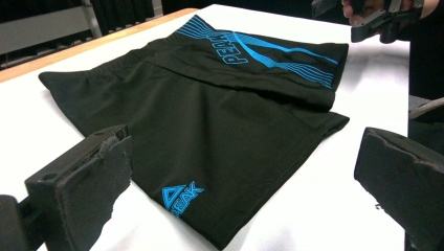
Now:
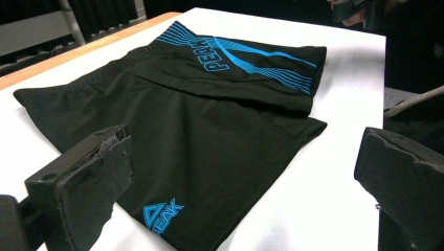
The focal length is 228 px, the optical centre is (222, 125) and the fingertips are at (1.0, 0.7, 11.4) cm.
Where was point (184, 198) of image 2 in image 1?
[204, 182]
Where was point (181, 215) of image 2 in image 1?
[201, 198]
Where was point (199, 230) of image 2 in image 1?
[219, 213]
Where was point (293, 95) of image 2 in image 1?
[315, 89]
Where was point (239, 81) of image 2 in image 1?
[258, 73]
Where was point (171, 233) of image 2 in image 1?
[190, 214]
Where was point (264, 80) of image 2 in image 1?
[284, 73]
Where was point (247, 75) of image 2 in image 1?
[267, 69]
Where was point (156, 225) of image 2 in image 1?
[175, 206]
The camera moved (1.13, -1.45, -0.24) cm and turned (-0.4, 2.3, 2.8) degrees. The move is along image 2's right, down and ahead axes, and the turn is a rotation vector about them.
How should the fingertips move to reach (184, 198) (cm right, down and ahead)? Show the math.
In image 1: (204, 182)
Lens distortion: small
Corrected for the turn = (204, 182) rotated by (0.4, -2.3, -2.8) degrees = (198, 182)
Disparity in y = 182 - 198 = -16 px
Pixels from centre = 182 - 125 = 57 px
Depth = (focal length · move down - pixels from centre · move ahead) / disparity = (228 · (-1.45) - 57 · (-0.24)) / (-16) = (-330.6 - (-13.68)) / (-16) = -316.92 / (-16) = 19.8 cm
Right of the camera = (x - centre x) · depth / focal length = (184 - 222) · 19.8 / 228 = -3.3 cm
Down from the camera = (y - centre y) · depth / focal length = (198 - 125) · 19.8 / 228 = 6.3 cm
Offset = (right, down, depth) - fingertips = (-3.3, 6.3, 19.8) - (1.0, 0.7, 11.4) = (-4.3, 5.6, 8.4) cm
Would closing now pinch that exact spot? no
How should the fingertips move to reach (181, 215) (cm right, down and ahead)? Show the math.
In image 1: (201, 198)
Lens distortion: small
Corrected for the turn = (201, 198) rotated by (0.4, -2.3, -2.8) degrees = (195, 198)
Disparity in y = 198 - 215 = -17 px
Pixels from centre = 198 - 125 = 73 px
Depth = (focal length · move down - pixels from centre · move ahead) / disparity = (228 · (-1.45) - 73 · (-0.24)) / (-17) = (-330.6 - (-17.52)) / (-17) = -313.08 / (-17) = 18.4 cm
Right of the camera = (x - centre x) · depth / focal length = (181 - 222) · 18.4 / 228 = -3.3 cm
Down from the camera = (y - centre y) · depth / focal length = (215 - 125) · 18.4 / 228 = 7.3 cm
Offset = (right, down, depth) - fingertips = (-3.3, 7.3, 18.4) - (1.0, 0.7, 11.4) = (-4.3, 6.6, 7.0) cm
Would closing now pinch that exact spot? no
